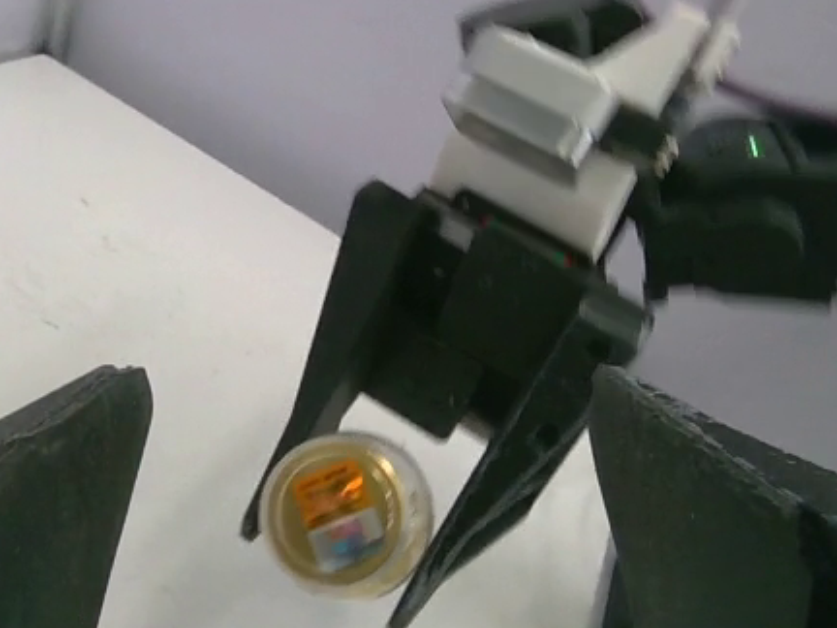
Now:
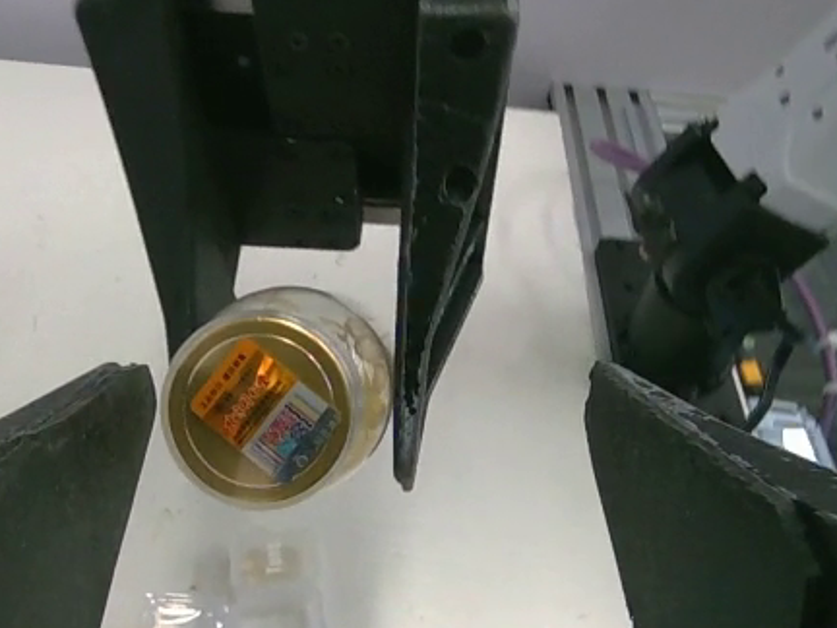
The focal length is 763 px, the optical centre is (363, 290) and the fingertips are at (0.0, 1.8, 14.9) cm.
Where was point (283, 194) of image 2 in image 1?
[410, 372]
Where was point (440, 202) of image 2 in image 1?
[526, 443]
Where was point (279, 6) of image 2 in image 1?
[485, 257]
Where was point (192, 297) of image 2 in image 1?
[317, 414]
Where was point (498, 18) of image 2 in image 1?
[627, 344]
